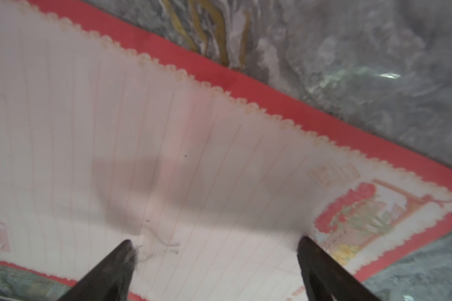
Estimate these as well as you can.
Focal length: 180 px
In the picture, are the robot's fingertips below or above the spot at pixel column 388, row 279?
above
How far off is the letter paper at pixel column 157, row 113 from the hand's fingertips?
approx 0.071 meters
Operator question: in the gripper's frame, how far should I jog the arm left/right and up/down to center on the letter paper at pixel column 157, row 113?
0.023 meters left, 0.067 meters up
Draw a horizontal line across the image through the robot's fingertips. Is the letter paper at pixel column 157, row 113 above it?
yes
